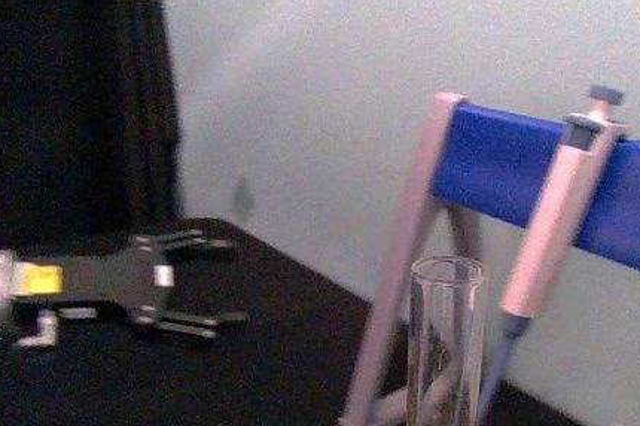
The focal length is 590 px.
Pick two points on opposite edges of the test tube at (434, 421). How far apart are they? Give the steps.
True size ~ 1.5 cm
Edge pixels: (407, 421), (474, 423)
Size in the image = sqrt((474 - 407)**2 + (423 - 421)**2) = 67 px
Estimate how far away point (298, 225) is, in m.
0.797
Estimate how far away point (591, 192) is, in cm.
33.1
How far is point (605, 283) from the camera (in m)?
0.481
